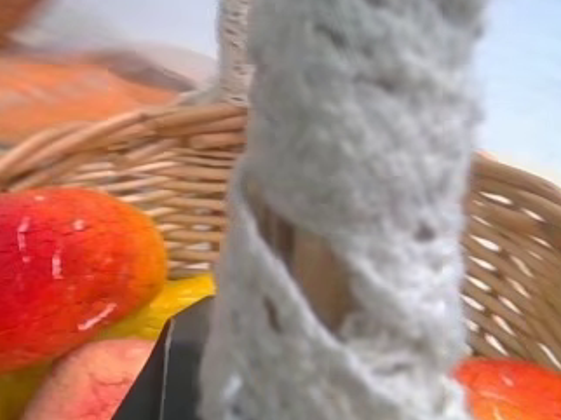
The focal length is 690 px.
[request] Depth reading at the red-yellow mango near (2, 277)?
[reply] About 15.1 cm.
[request] Please compare point (431, 194) and point (63, 145) and say which is nearer to the camera.
[reply] It's point (431, 194).
[request] I'm trying to tell which is farther from the camera, point (143, 117) or point (98, 304).
[reply] Point (143, 117), I'd say.
[request] From the camera's point of view, is point (98, 244) or point (138, 121) farther away?
[reply] My answer is point (138, 121).
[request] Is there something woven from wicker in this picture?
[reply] Yes, there is a woven wicker basket.
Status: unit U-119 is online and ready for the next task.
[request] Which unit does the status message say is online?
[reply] U-119
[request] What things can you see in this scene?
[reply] I can see a wicker basket, a handle wrapped in fuzzy whitish-grey material, red, yellow and pinkish fruit, a dark angular object, and a blurry orange area behind.
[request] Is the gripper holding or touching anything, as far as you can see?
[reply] It's not clear from this view.
